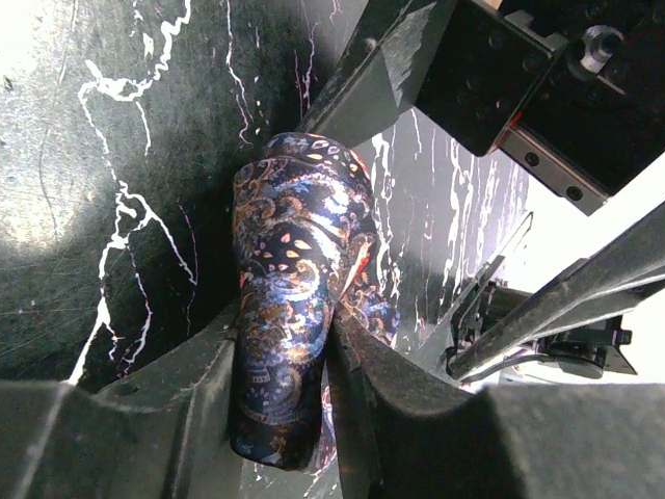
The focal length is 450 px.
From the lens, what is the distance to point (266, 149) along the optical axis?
0.128 meters

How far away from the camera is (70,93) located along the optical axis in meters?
0.096

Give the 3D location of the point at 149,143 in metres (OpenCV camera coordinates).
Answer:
(-0.049, -0.028, 0.116)

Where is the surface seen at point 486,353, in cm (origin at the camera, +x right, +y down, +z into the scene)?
(4.5, 3.1, 13.5)

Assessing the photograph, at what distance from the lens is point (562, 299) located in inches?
4.90

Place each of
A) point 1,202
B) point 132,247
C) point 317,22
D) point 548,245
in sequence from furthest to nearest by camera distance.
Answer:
point 548,245
point 317,22
point 132,247
point 1,202

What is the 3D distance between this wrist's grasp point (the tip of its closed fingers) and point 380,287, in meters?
0.129

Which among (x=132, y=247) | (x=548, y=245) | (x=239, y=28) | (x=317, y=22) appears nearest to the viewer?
(x=132, y=247)

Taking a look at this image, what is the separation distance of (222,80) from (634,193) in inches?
28.34

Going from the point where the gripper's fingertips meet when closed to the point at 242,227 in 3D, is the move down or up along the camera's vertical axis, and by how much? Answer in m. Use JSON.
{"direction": "up", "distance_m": 0.025}

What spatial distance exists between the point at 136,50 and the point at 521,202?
0.647 metres

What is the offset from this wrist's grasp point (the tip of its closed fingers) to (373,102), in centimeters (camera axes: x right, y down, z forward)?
(3.0, -7.2, 1.6)

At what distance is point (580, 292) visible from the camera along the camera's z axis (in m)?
0.123

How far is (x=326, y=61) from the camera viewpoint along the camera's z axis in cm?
18.3

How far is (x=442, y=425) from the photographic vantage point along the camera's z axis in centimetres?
4.4

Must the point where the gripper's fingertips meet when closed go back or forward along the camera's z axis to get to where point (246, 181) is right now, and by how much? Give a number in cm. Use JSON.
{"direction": "back", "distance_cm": 2.5}

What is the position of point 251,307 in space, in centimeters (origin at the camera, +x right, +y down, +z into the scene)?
(-2.0, 1.4, 10.9)

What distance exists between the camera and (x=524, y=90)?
16.1 centimetres

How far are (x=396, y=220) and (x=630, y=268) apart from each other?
16.2 cm

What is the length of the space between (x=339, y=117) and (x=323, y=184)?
0.147 feet

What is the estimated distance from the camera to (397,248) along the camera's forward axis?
0.283 m

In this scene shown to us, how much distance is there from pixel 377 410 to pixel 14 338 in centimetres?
8.3

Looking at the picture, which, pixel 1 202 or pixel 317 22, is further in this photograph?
pixel 317 22

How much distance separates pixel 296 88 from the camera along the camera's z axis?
0.552 ft

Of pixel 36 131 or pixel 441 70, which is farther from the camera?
pixel 441 70

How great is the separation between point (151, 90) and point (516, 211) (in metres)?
0.617
